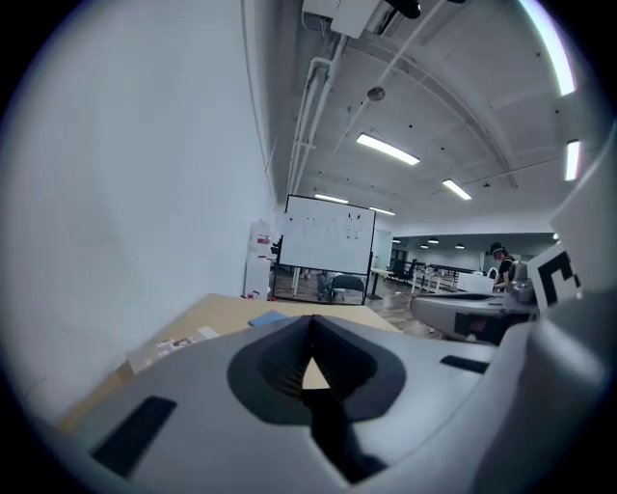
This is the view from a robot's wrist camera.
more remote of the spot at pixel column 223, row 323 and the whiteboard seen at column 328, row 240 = The whiteboard seen at column 328, row 240
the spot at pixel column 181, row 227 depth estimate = 0.46 m
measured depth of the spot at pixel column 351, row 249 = 1.80 m
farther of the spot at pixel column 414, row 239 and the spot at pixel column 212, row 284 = The spot at pixel column 414, row 239
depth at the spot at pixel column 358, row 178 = 4.50 m
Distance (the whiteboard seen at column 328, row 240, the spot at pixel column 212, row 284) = 1.33 m
